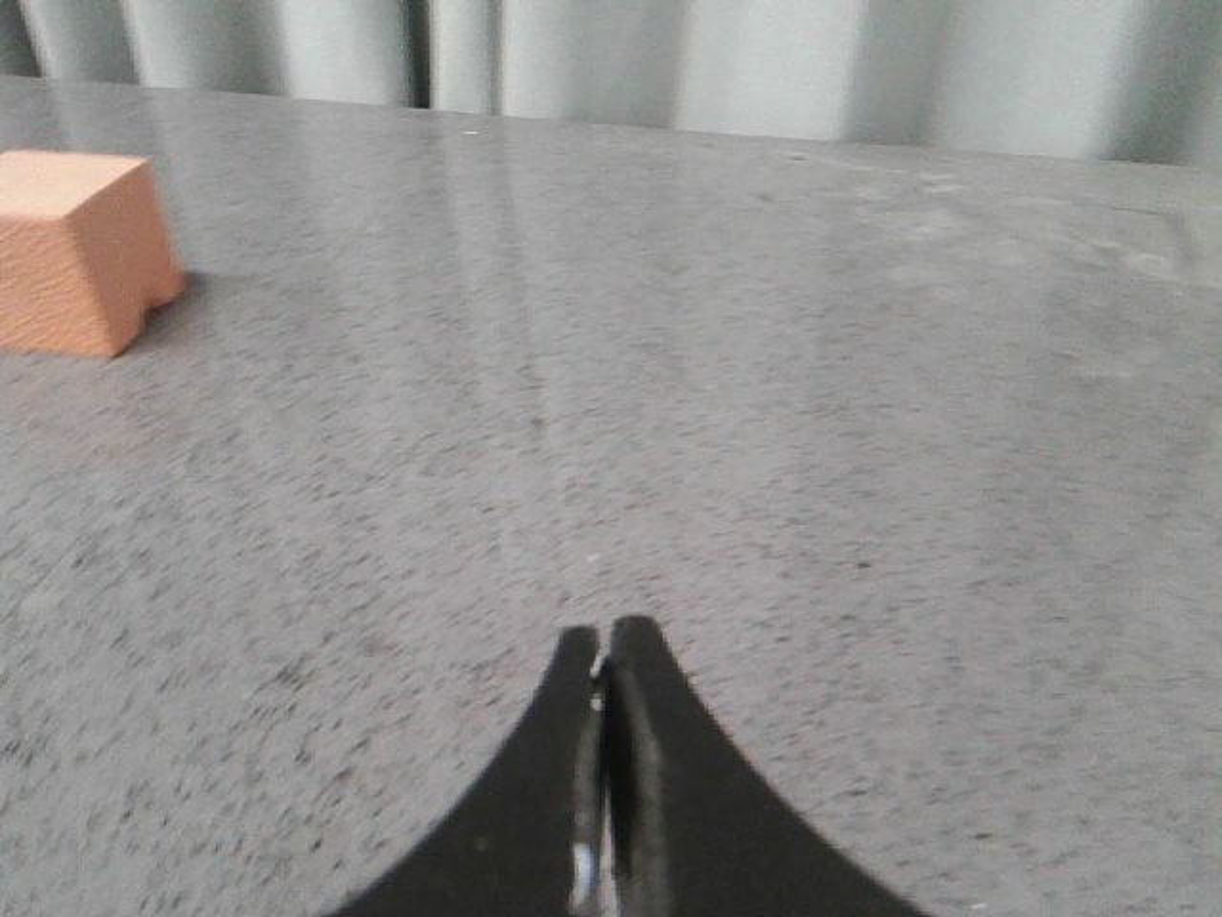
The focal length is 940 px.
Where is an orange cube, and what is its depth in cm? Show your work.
Pixel: (83, 255)
Edge pixels: (92, 153), (92, 356)
Apparent span = 356 - 153 = 203 px
Real span ≈ 8.1 cm
Depth = focal length * real span / apparent span = 940 * 8.1 / 203 = 37.5 cm
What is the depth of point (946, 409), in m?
0.362
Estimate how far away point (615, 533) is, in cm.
29.6
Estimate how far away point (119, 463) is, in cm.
31.5
